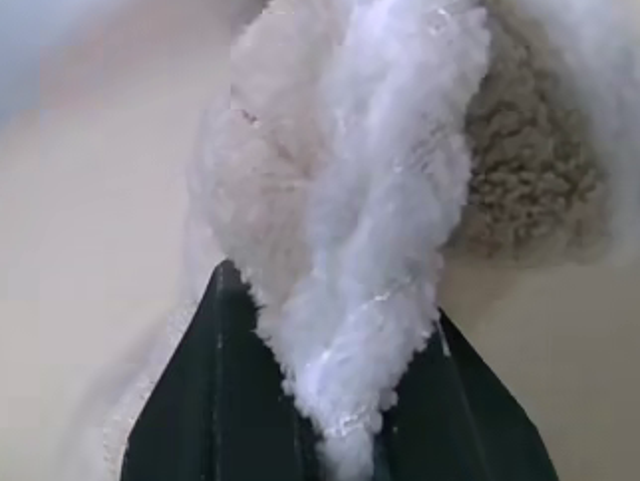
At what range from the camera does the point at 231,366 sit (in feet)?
0.214

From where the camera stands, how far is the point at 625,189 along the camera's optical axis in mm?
86

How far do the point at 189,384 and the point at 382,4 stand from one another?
1.51 inches

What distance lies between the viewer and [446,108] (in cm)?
6.7

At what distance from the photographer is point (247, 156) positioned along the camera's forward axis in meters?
0.077

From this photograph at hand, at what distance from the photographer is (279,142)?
2.97 inches

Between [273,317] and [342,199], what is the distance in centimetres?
1.2

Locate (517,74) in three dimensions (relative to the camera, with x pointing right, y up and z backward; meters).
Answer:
(0.020, 0.017, -0.083)

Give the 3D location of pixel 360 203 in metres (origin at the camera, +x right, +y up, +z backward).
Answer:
(0.003, 0.003, -0.067)

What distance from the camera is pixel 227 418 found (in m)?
0.062

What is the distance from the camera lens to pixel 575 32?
0.080m

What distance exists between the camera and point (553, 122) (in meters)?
0.085

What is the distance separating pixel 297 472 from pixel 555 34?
0.050 meters

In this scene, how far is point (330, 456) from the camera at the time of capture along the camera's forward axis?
0.205 ft

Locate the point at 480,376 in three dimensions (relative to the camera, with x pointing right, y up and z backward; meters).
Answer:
(0.013, -0.011, -0.067)
